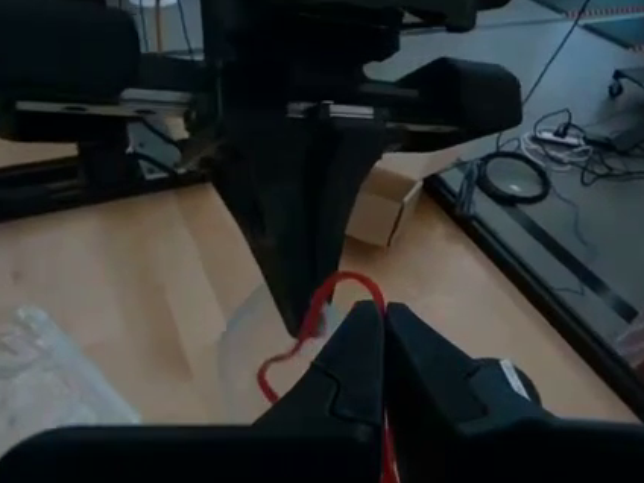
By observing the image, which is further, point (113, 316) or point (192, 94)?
point (113, 316)

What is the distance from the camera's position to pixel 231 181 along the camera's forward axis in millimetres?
180

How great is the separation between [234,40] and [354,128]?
4.6 centimetres

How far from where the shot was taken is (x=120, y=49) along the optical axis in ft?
0.42

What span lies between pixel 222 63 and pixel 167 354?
333mm

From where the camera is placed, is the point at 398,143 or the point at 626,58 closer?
the point at 398,143

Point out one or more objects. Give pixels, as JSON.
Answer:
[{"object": "red band", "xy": [316, 301]}]

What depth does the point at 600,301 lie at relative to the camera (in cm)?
152.3

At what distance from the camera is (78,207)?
0.55 m

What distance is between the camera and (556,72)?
110.79 inches

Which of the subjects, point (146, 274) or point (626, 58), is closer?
point (146, 274)

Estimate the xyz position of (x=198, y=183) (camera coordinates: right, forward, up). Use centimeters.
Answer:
(-15.0, 59.8, 7.1)

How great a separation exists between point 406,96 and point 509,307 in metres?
0.38

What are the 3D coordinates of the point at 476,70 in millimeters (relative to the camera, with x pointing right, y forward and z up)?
(58, 185, 65)

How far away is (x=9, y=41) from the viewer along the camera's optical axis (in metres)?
0.12

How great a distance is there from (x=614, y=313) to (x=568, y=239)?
333 mm

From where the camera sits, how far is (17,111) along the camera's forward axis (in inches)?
5.41

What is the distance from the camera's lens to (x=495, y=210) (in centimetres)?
181.7
